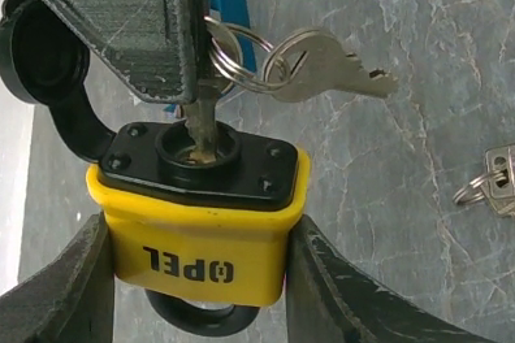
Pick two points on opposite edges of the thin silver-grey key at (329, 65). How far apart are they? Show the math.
Actual size ≈ 1.2 cm
Edge pixels: (328, 33), (330, 90)
Apparent size = √((330 - 328)² + (90 - 33)²) = 57 px
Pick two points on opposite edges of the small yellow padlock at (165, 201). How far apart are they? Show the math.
Actual size ≈ 4.6 cm
Edge pixels: (87, 181), (287, 234)
Apparent size = √((287 - 87)² + (234 - 181)²) = 207 px
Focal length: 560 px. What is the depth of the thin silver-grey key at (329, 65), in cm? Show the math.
Depth = focal length · actual size / apparent size = 560 · 1.2 / 57 = 11.8 cm
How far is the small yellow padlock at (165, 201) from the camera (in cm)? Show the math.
Depth = focal length · actual size / apparent size = 560 · 4.6 / 207 = 12.4 cm
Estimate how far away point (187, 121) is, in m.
0.12
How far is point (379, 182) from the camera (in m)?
0.23
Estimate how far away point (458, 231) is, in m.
0.20
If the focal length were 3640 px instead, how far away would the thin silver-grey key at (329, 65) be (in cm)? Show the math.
Depth = focal length · actual size / apparent size = 3640 · 1.2 / 57 = 76.6 cm
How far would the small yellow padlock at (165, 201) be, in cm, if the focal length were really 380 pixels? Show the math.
Depth = focal length · actual size / apparent size = 380 · 4.6 / 207 = 8.4 cm
